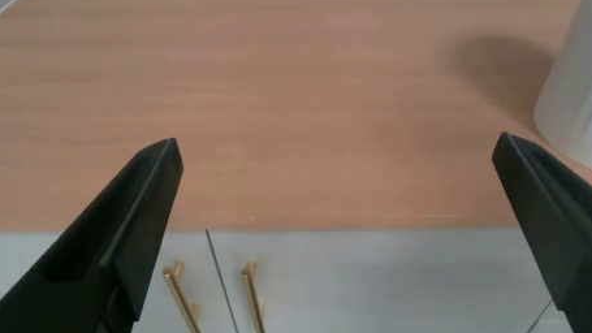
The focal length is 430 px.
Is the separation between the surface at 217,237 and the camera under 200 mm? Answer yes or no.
No.
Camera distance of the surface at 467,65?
552 mm.
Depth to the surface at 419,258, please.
407 mm.
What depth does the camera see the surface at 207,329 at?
551 mm.
